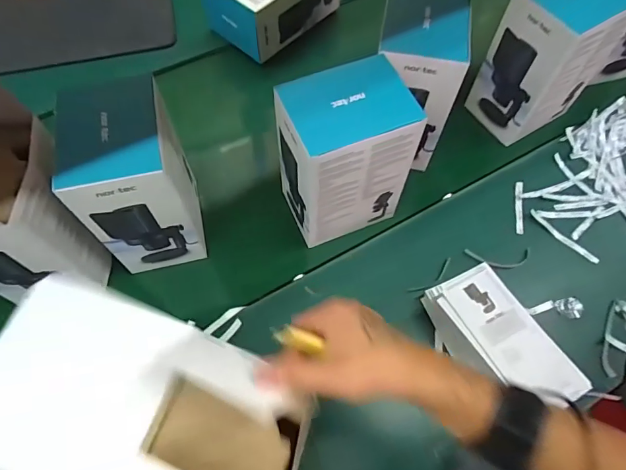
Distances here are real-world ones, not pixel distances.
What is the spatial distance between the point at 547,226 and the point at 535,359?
0.806 feet

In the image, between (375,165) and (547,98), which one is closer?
(375,165)

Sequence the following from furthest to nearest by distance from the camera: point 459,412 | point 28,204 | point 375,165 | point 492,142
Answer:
point 492,142 → point 375,165 → point 28,204 → point 459,412

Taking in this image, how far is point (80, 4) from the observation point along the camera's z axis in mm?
1181

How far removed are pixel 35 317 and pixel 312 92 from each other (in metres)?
0.360

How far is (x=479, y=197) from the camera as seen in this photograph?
71.1 centimetres

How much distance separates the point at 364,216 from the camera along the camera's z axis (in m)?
0.655

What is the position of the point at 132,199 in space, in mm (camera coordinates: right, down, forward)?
(-205, -40, 493)

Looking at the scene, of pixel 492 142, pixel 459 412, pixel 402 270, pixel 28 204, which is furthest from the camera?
pixel 492 142

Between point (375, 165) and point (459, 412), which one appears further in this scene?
point (375, 165)

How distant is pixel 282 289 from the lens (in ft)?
2.107

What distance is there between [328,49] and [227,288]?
21.02 inches

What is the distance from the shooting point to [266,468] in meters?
0.347

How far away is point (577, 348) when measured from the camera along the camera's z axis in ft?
2.003

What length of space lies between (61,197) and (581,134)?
80.3 cm

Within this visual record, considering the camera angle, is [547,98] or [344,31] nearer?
[547,98]

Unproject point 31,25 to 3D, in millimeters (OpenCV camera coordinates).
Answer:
(-751, -560, 1162)

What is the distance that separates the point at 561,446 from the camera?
0.958 ft

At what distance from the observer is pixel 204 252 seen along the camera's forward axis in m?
0.662

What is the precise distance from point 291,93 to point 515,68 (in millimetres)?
380

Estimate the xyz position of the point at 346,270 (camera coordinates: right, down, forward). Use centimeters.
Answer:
(5.2, 5.4, 66.8)

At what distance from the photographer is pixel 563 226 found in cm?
68.6

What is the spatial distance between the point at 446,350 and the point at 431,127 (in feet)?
1.058
